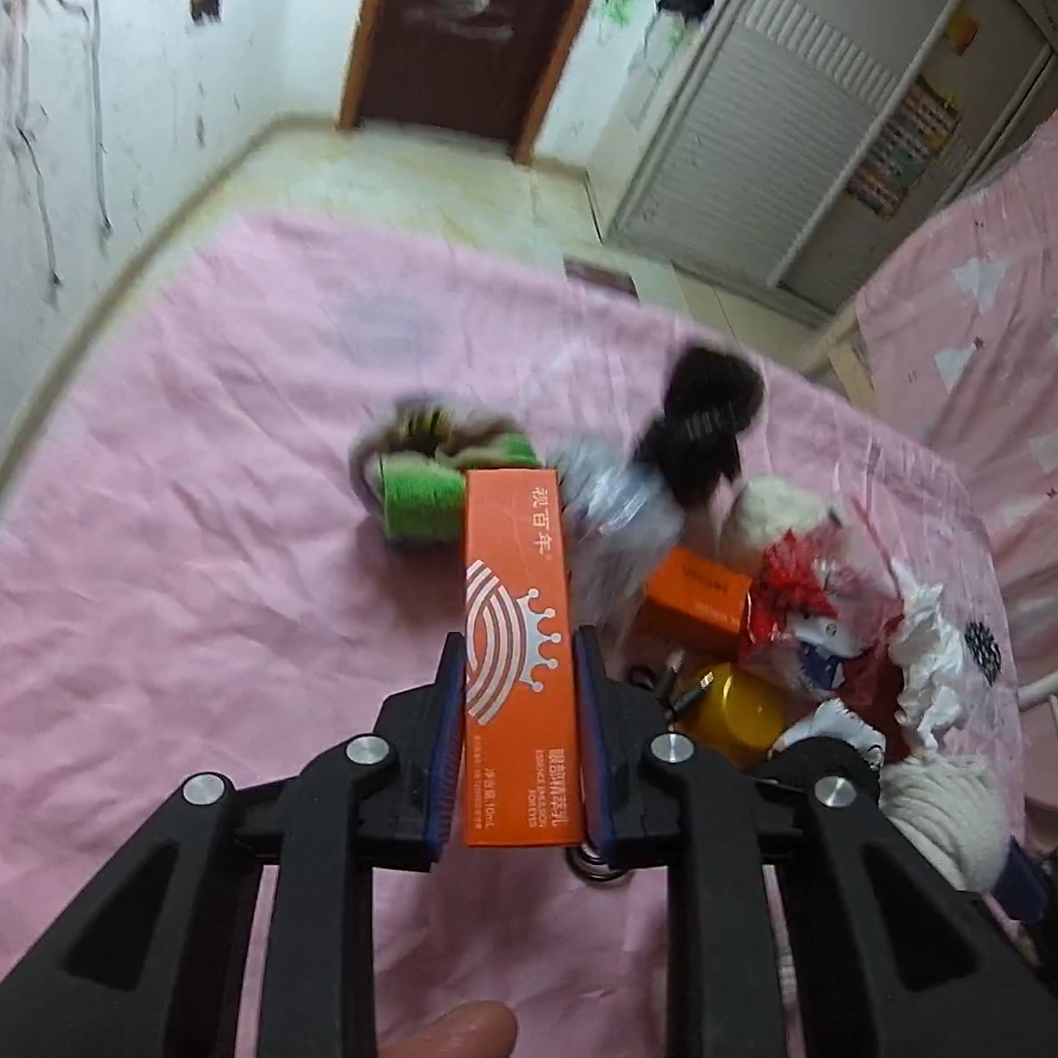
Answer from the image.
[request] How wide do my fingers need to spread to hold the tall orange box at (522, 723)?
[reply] 22 millimeters
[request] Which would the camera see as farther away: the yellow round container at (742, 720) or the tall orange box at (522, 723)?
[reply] the yellow round container
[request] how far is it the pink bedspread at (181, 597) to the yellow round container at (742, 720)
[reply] 183 millimeters
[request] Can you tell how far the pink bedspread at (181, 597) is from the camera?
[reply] 142 millimeters
